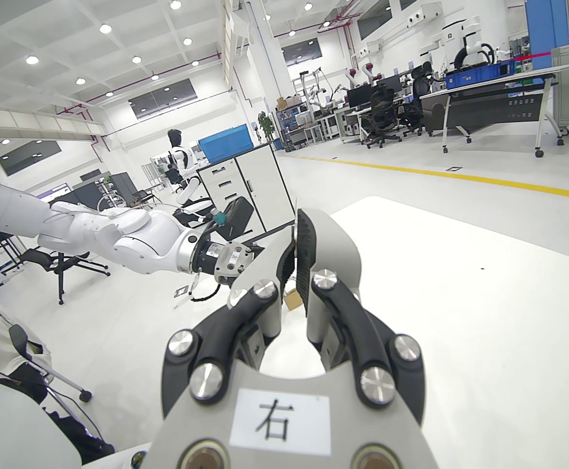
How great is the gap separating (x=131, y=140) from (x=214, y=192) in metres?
6.116

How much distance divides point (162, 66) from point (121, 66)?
113.4cm

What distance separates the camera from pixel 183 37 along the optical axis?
5287mm

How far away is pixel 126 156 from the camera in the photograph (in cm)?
662.9

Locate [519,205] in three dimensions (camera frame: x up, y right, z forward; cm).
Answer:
(20.7, 168.5, 154.8)

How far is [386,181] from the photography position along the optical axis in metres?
2.880

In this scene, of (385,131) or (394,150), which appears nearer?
(394,150)

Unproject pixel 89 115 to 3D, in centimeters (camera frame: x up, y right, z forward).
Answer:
(352.0, -576.2, 622.1)

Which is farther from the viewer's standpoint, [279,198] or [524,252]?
[279,198]

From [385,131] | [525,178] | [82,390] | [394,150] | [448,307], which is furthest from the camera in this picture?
[385,131]

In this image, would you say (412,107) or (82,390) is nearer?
(82,390)

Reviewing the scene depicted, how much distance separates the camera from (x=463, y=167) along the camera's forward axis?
238.4 cm

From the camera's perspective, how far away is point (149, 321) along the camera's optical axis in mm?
2108

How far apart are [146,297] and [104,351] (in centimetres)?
69.0

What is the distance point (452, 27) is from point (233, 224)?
4.848 meters

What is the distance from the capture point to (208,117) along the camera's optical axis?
6.796 m

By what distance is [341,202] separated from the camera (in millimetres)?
2834

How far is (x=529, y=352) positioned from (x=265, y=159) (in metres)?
2.442

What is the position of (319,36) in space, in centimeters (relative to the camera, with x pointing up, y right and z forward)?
(594.7, 108.0, 642.4)

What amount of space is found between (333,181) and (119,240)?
3627 mm

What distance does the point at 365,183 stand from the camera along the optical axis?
10.197ft

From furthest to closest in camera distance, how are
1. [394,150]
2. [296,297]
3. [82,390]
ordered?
[394,150] → [82,390] → [296,297]

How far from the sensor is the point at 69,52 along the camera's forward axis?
13.519 feet
